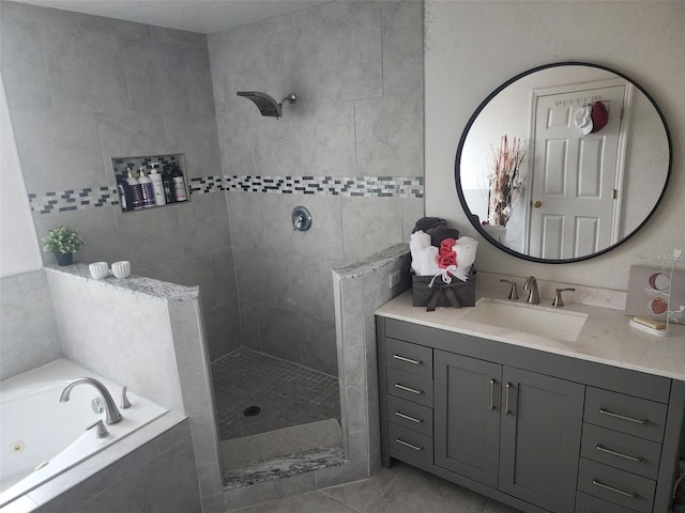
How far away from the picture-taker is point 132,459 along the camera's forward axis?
6.09 ft

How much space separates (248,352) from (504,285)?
2172 mm

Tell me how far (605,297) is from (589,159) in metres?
0.65

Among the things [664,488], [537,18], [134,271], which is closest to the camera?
[664,488]

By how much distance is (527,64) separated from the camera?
83.7 inches

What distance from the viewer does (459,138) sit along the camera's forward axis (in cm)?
237

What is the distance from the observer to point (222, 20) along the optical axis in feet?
9.53

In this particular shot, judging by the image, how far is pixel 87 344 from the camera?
255cm

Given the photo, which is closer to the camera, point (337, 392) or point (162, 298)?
point (162, 298)

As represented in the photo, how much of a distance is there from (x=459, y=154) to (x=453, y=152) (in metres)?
0.06

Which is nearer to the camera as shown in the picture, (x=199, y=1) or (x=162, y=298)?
(x=162, y=298)

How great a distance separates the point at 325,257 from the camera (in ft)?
10.1

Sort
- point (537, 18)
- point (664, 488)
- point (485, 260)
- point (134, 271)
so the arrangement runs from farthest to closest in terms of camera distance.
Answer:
point (134, 271) > point (485, 260) > point (537, 18) > point (664, 488)

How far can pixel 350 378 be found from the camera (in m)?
2.18

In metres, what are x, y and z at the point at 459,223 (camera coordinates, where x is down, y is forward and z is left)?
(-0.18, 2.47, -0.64)

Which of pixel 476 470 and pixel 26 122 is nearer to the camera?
pixel 476 470

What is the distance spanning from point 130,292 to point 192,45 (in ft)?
6.39

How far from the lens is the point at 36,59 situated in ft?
8.08

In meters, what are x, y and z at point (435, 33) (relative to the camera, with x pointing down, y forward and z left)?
(-1.15, 2.33, -0.48)

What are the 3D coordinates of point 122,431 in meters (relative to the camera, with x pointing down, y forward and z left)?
(0.76, 1.98, 0.96)

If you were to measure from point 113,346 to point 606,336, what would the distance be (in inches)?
91.3

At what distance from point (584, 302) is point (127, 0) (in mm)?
2821

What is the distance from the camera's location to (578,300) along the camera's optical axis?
219cm
